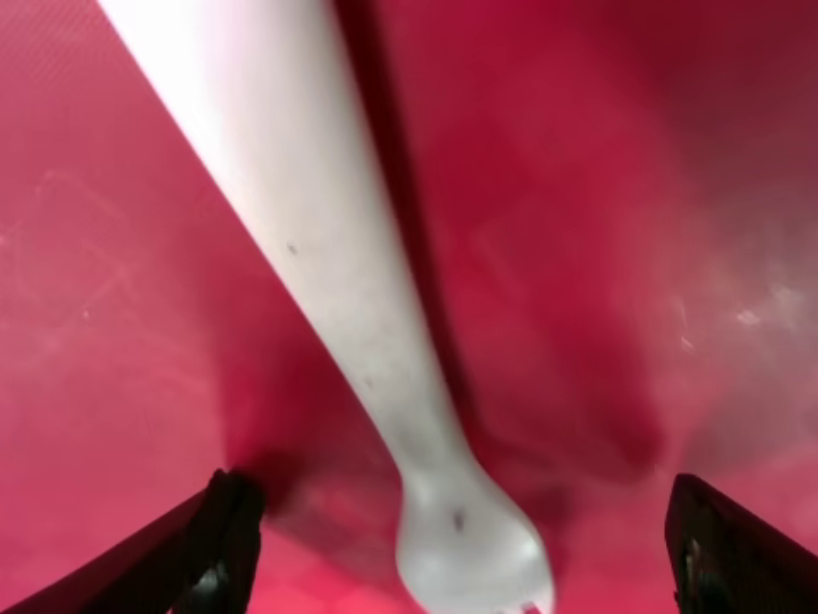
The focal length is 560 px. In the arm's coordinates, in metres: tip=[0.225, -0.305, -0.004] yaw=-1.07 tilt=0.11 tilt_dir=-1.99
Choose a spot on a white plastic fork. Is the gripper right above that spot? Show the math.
White plastic fork: at (242, 58)
Spot straight below the gripper: (459, 504)
Offset right in the picture ≈ -0.023 m
Offset up in the picture ≈ 0.071 m
Picture right, in the arm's axes = (cos(yaw), sin(yaw)) = (cos(-1.07), sin(-1.07)) = (0.480, -0.877)
Picture up, in the arm's axes = (-sin(yaw), cos(yaw)) = (0.877, 0.480)
Move = offset right · picture right + offset up · picture up = -0.023 · (0.480, -0.877) + 0.071 · (0.877, 0.480) = (0.051, 0.054) m
Goal = tip + move = (0.225, -0.305) + (0.051, 0.054) = (0.276, -0.251) m
Length of the move = √(0.051² + 0.054²) = 0.074 m
Lined up (within 0.02 m)? 0.074 ≥ 0.02, so no
